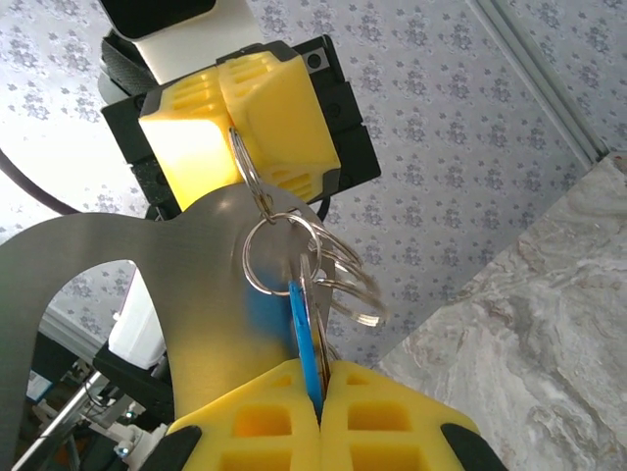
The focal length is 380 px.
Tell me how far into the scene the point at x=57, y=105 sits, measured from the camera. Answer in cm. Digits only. 67.5
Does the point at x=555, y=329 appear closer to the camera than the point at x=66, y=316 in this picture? Yes.
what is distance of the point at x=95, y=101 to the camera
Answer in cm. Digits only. 67.9
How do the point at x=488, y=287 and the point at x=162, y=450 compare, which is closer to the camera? point at x=162, y=450
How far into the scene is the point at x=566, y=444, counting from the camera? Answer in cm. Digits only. 44.9
